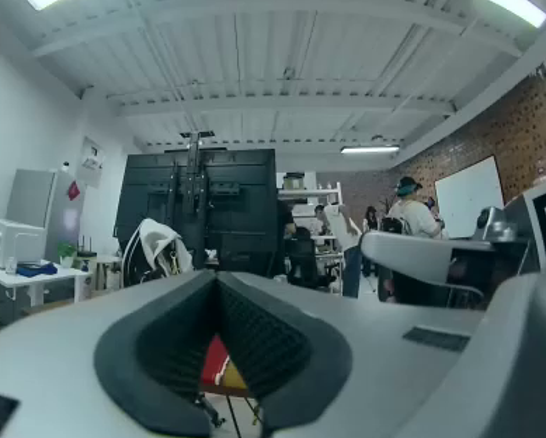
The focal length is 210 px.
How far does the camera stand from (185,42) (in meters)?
1.555

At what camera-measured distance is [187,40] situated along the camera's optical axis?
4.993 feet

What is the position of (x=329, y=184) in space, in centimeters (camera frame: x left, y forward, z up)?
(-116.6, 442.6, 67.5)

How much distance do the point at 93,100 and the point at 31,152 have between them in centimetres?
118.1

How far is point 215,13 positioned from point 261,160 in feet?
4.265

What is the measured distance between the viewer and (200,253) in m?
1.262

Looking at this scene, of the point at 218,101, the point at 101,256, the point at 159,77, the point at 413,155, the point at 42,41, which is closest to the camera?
the point at 42,41

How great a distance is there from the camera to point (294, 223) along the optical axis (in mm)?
2749

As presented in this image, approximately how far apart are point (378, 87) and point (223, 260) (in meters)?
3.132

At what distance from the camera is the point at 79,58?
127.9 centimetres

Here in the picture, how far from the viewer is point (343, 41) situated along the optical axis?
1.812 metres

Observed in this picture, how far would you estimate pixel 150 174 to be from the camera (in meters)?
1.432

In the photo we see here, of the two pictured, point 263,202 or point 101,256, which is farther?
point 101,256

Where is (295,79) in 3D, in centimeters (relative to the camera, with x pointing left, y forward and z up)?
(-38.0, 241.9, 178.2)

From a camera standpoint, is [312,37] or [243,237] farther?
[312,37]

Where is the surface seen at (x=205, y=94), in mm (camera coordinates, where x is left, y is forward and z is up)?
(906, 2543, 1758)

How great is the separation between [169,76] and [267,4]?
148.7 centimetres

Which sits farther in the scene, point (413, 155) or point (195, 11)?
point (413, 155)

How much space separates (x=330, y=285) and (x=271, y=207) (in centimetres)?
221.0

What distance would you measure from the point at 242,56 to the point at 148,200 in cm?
188.9

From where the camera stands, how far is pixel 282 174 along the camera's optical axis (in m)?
4.346

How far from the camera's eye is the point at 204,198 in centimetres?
128.9

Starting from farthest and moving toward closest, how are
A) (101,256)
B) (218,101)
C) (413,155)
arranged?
(413,155) → (218,101) → (101,256)
